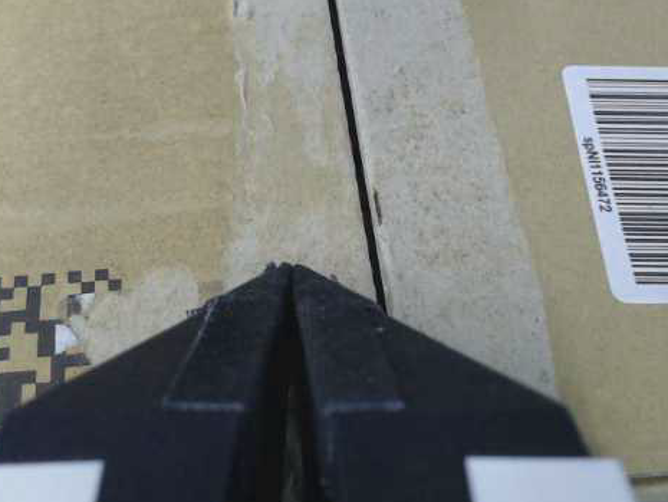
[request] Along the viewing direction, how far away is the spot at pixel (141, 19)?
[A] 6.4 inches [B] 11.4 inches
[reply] [A] 6.4 inches
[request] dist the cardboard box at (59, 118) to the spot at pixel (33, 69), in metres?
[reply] 0.012 metres
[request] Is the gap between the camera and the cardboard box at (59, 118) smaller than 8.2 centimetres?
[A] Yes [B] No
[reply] [B] No
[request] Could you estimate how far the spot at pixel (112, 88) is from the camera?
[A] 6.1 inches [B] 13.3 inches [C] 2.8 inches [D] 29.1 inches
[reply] [A] 6.1 inches
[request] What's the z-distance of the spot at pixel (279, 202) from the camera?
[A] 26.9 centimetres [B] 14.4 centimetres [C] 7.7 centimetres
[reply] [B] 14.4 centimetres
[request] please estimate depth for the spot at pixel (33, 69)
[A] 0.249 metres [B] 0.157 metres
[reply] [B] 0.157 metres
